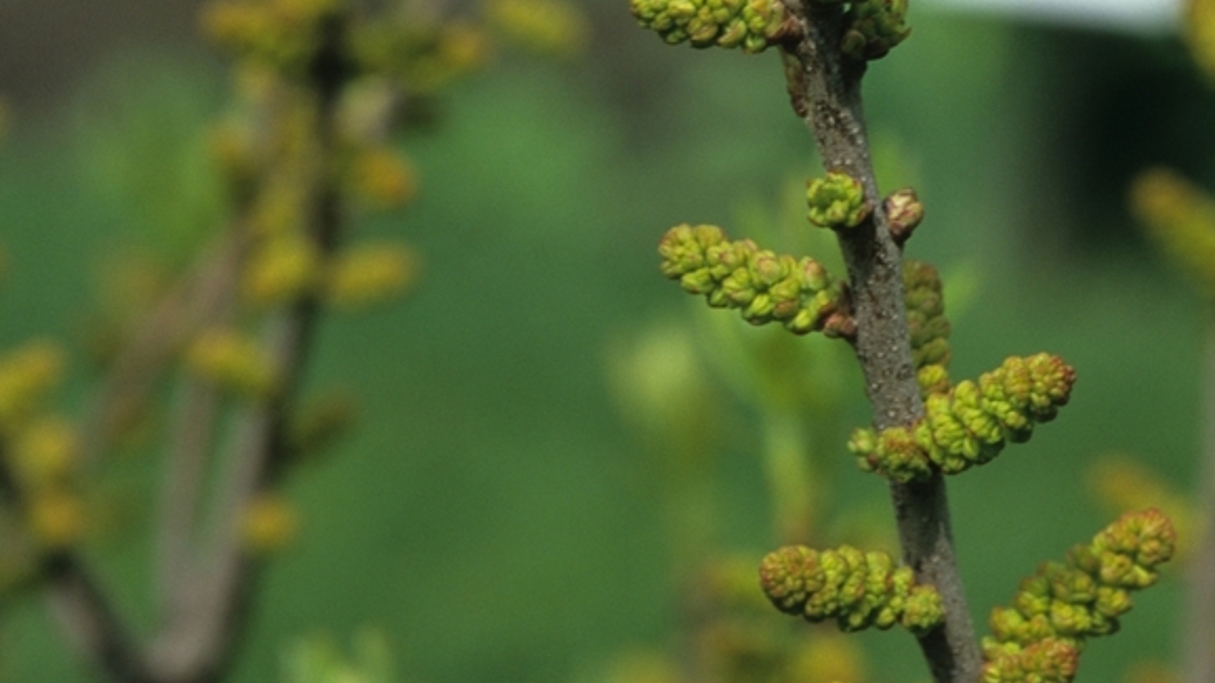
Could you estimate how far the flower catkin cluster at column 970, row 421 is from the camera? It's about 20.3 cm away.
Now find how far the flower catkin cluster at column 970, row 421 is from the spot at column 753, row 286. roughly 1.5 cm
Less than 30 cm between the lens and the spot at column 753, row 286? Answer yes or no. Yes
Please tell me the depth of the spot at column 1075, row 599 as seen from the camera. Roughly 21.8 cm.
